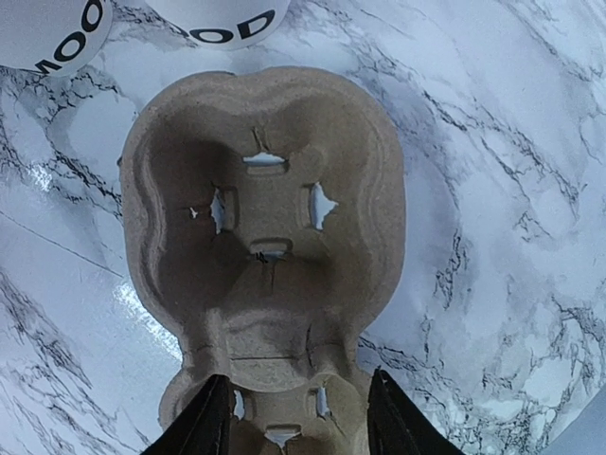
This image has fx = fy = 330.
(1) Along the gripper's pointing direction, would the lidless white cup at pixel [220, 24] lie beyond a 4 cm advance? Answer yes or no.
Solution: Yes.
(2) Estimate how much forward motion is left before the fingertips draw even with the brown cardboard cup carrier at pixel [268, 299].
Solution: 4 cm.
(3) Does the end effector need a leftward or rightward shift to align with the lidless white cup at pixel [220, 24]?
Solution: Left.
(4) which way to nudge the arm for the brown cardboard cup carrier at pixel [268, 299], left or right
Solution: Left.
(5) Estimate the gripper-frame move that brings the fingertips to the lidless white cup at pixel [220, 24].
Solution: Left: 3 cm, up: 11 cm, forward: 8 cm.
